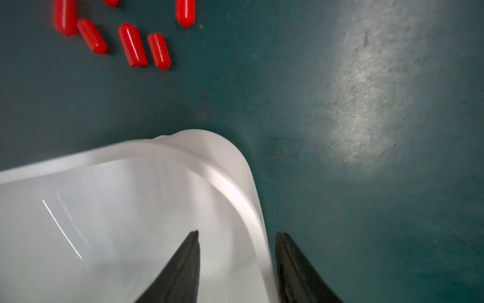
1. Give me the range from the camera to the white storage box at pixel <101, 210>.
0.160 m
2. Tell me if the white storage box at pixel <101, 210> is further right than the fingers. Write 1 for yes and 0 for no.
0
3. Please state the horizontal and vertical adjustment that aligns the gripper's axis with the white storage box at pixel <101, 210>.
0.131 m left, 0.034 m down
